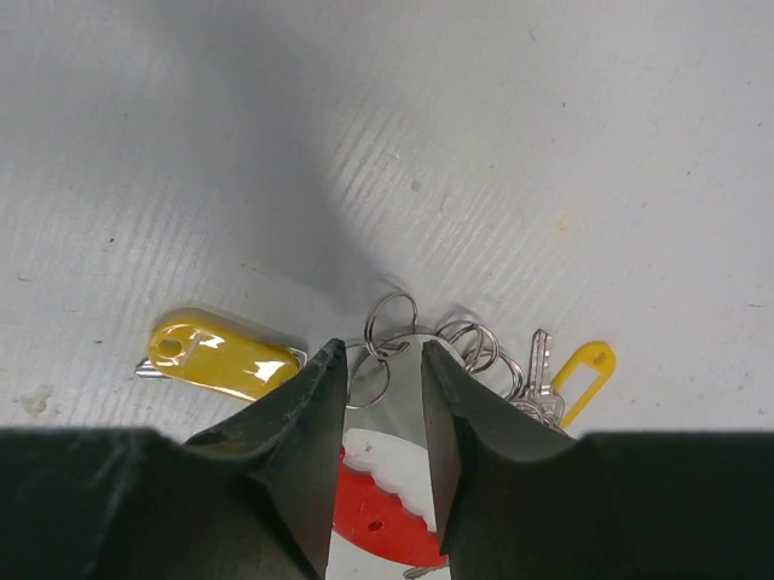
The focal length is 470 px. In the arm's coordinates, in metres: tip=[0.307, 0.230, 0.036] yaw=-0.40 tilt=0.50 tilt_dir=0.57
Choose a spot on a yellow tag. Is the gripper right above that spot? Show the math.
Yellow tag: at (583, 369)
Going straight down, the gripper lands at: (370, 322)
Gap right in the picture: about 0.098 m
Gap up in the picture: about -0.041 m
Picture right, in the arm's axes = (cos(yaw), sin(yaw)) = (cos(-0.40), sin(-0.40)) = (0.921, -0.389)
Picture up, in the arm's axes = (-sin(yaw), cos(yaw)) = (0.389, 0.921)
Move = gap right * picture right + gap up * picture up = 0.098 * (0.921, -0.389) + (-0.041) * (0.389, 0.921) = (0.074, -0.076) m
Goal = tip + move = (0.307, 0.230) + (0.074, -0.076) = (0.381, 0.154) m
Length of the move = sqrt(0.074^2 + (-0.076)^2) = 0.106 m
Lined up (within 0.02 m)? 0.106 >= 0.02, so no
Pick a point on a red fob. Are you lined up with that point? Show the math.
Red fob: at (387, 521)
Going straight down, the gripper lands at: (370, 322)
Gap right in the picture: about 0.006 m
Gap up in the picture: about -0.105 m
Picture right, in the arm's axes = (cos(yaw), sin(yaw)) = (cos(-0.40), sin(-0.40)) = (0.921, -0.389)
Picture up, in the arm's axes = (-sin(yaw), cos(yaw)) = (0.389, 0.921)
Move = gap right * picture right + gap up * picture up = 0.006 * (0.921, -0.389) + (-0.105) * (0.389, 0.921) = (-0.035, -0.099) m
Goal = tip + move = (0.307, 0.230) + (-0.035, -0.099) = (0.272, 0.131) m
Length of the move = sqrt((-0.035)^2 + (-0.099)^2) = 0.105 m
Lined up (within 0.02 m)? 0.105 >= 0.02, so no
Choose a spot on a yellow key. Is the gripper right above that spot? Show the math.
Yellow key: at (224, 353)
Going straight down, the gripper lands at: (370, 322)
Gap right in the picture: about -0.049 m
Gap up in the picture: about -0.001 m
Picture right, in the arm's axes = (cos(yaw), sin(yaw)) = (cos(-0.40), sin(-0.40)) = (0.921, -0.389)
Picture up, in the arm's axes = (-sin(yaw), cos(yaw)) = (0.389, 0.921)
Move = gap right * picture right + gap up * picture up = -0.049 * (0.921, -0.389) + (-0.001) * (0.389, 0.921) = (-0.046, 0.018) m
Goal = tip + move = (0.307, 0.230) + (-0.046, 0.018) = (0.261, 0.248) m
Length of the move = sqrt((-0.046)^2 + 0.018^2) = 0.049 m
Lined up (within 0.02 m)? 0.049 >= 0.02, so no
